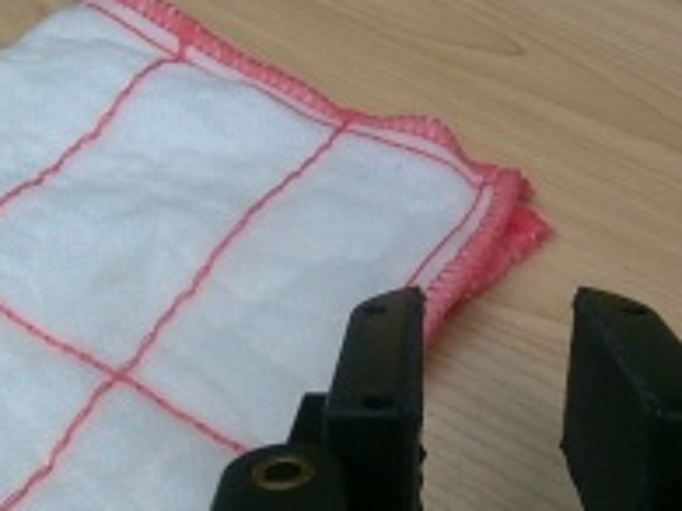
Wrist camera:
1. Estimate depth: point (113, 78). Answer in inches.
7.5 in
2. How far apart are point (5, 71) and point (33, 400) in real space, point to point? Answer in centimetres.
8.8 cm
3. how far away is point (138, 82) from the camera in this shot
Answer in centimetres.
19.0 cm
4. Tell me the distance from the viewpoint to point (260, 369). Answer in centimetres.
14.8 cm
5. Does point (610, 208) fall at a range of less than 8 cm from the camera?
no
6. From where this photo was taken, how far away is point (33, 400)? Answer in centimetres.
14.5 cm
